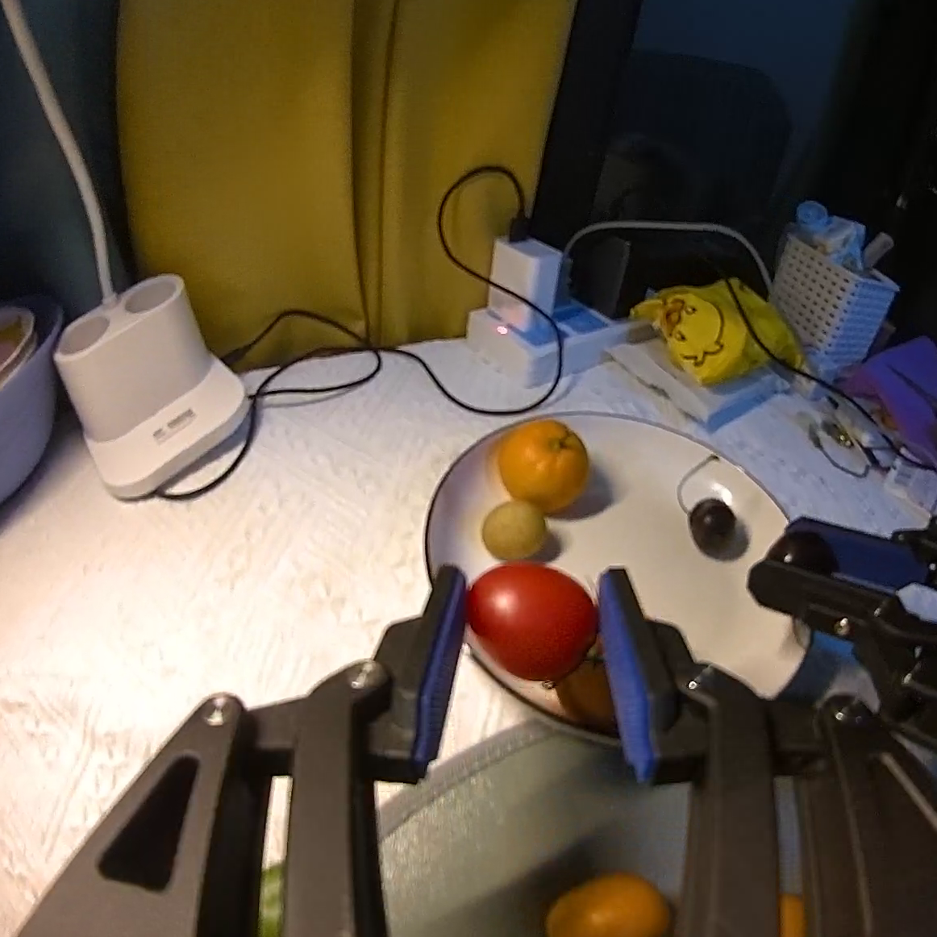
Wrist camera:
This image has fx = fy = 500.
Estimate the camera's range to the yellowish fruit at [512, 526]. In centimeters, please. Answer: about 20.3 centimeters
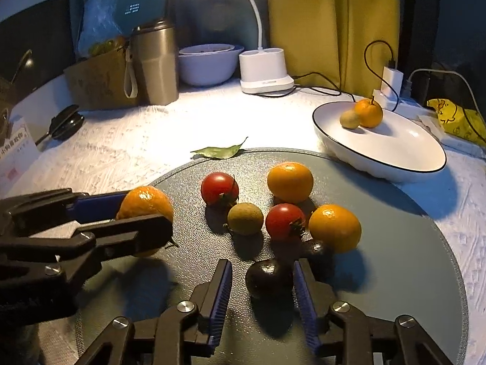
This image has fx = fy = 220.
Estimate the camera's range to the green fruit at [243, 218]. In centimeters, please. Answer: about 15.1 centimeters
